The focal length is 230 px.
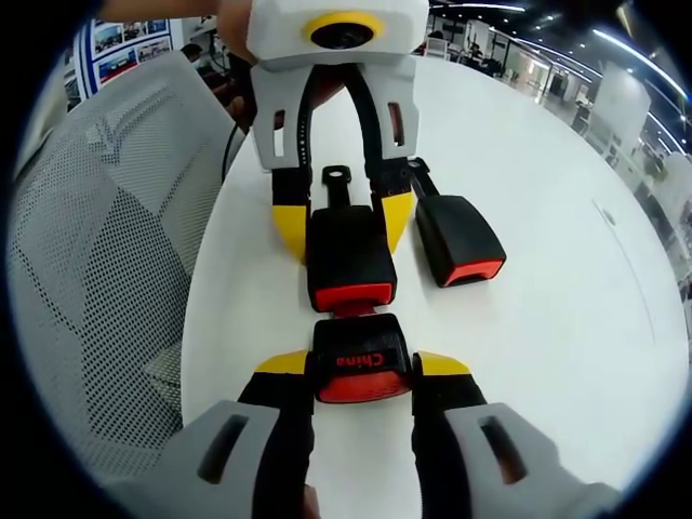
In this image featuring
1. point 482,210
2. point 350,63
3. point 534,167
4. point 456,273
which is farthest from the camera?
point 534,167

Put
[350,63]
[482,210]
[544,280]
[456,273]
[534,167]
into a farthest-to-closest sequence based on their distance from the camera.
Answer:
[534,167] > [482,210] > [544,280] > [456,273] > [350,63]

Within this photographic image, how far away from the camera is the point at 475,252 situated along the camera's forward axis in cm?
13.5

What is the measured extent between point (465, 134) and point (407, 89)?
0.864 ft

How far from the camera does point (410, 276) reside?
0.162 metres

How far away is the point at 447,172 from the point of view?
0.779 ft

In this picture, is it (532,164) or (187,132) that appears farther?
(532,164)

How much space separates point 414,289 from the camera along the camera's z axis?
15.6cm

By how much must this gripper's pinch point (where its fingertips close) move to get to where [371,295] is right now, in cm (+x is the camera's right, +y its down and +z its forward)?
(0.7, -4.1, 0.4)

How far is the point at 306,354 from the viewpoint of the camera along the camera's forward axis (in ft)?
0.344

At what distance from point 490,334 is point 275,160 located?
177mm

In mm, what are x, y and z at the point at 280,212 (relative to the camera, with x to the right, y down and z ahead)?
(-42, -28, 129)

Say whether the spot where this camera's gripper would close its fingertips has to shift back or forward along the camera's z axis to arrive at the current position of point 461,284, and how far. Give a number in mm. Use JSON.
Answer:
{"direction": "forward", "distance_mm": 30}

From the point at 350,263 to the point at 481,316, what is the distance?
0.337 ft

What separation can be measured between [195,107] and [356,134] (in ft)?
0.728

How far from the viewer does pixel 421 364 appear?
0.312 feet

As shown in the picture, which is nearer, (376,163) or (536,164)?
(376,163)

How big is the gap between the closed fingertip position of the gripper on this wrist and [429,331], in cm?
5.1

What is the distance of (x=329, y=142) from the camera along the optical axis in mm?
268

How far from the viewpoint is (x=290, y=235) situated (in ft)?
0.451

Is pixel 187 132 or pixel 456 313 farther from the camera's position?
pixel 187 132

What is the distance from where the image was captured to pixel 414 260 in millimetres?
170

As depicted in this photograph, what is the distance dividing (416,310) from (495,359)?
69mm

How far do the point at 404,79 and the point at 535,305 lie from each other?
0.639 ft

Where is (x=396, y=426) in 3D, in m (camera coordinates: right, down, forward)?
(0.025, 0.096, 0.105)

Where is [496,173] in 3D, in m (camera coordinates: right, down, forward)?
(0.193, -0.115, 0.247)

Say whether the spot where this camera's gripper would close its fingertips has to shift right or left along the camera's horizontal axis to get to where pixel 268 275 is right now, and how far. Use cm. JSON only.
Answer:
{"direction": "left", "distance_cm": 6.5}
